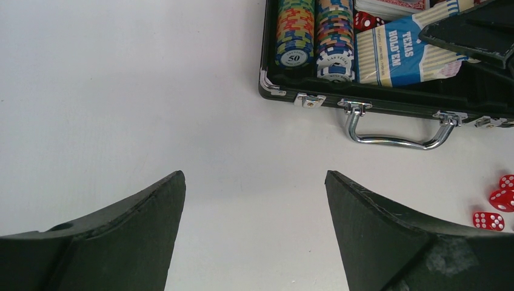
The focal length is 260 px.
Straight-line range from the fingertips to the silver handle at (356, 108): 15.7cm.
From the fingertips, the distance to the red die at (488, 220) comes to 26.7cm.
